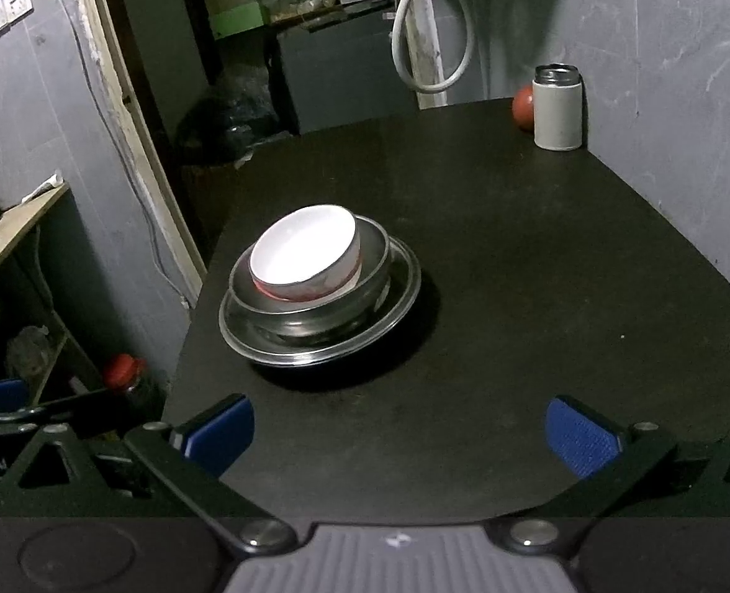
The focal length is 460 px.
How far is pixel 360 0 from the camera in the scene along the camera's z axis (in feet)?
5.92

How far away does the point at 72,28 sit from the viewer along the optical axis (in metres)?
0.79

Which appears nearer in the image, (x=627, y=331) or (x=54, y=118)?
(x=627, y=331)

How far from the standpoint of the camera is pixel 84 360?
1216 mm

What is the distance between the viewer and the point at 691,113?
0.31 metres

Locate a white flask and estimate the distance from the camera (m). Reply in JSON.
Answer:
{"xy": [557, 107], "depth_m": 0.517}

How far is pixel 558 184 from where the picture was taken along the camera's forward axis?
48.8 cm

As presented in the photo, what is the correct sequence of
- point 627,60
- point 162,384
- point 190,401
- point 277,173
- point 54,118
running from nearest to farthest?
1. point 190,401
2. point 627,60
3. point 277,173
4. point 54,118
5. point 162,384

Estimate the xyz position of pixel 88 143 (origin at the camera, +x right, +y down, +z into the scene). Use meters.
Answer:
(-0.709, -0.379, 0.968)

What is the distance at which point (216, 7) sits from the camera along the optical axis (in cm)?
180.7

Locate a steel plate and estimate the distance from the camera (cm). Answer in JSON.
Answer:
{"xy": [404, 304], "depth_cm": 33.4}

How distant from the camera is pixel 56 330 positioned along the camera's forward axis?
114.2 centimetres

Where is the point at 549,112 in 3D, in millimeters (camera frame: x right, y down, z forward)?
(236, -239, 527)

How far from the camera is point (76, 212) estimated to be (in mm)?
1078

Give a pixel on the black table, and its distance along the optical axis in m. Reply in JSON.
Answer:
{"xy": [550, 261], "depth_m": 0.386}

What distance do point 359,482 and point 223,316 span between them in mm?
183

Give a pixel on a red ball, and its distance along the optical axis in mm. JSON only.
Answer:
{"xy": [523, 104], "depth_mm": 589}

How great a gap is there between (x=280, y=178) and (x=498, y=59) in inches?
20.52

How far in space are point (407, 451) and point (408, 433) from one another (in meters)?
0.01

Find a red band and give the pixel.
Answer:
[336,284]

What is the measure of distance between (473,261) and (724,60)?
0.29m

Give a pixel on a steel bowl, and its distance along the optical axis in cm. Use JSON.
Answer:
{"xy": [372, 269], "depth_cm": 33.5}
